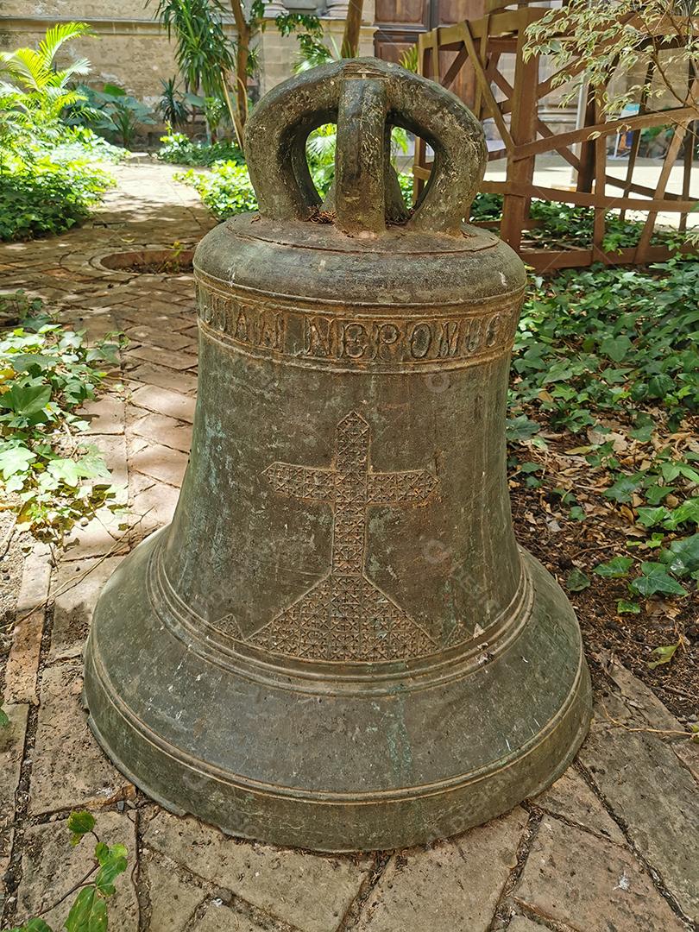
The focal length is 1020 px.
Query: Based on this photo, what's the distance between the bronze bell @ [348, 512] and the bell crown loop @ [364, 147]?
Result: The distance is about 15.5 inches.
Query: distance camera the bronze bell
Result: Depth: 45.2 inches.
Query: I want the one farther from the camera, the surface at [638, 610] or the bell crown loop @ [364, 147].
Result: The surface at [638, 610] is further away.
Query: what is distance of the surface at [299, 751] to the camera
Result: Estimated at 45.4 inches.
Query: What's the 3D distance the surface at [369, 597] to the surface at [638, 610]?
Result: My estimate is 23.1 inches.
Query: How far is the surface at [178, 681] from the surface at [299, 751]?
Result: About 7.0 inches apart.
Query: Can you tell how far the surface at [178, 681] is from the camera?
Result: 48.2 inches, roughly.
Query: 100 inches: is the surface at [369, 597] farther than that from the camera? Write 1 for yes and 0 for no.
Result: 0
